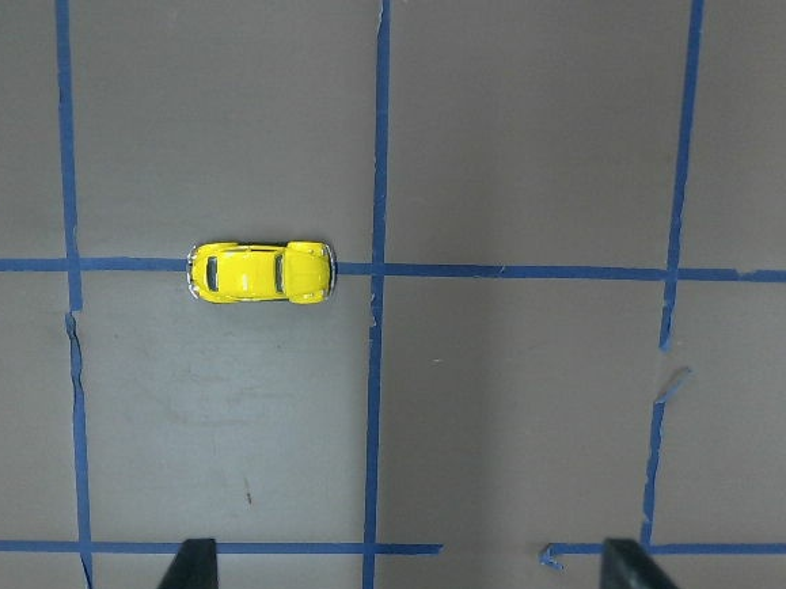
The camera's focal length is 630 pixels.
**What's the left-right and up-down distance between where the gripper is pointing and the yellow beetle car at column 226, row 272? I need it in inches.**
Left by 4.4 in / up by 2.5 in

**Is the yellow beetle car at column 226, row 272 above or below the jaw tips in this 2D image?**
Above

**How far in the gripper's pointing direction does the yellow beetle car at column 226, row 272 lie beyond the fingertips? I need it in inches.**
12.4 in

